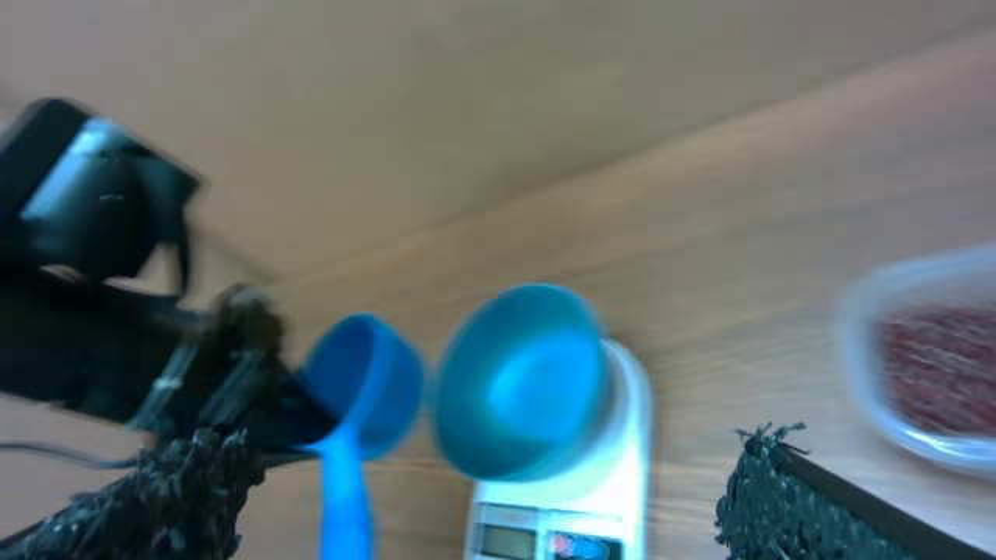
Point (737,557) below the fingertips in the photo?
Yes.
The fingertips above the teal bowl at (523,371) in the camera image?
No.
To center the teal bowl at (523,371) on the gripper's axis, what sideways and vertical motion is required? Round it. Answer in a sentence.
The gripper should go 3 cm to the right and 21 cm down.
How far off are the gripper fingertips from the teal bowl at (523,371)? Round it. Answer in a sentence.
The fingertips are 39 cm from the teal bowl.
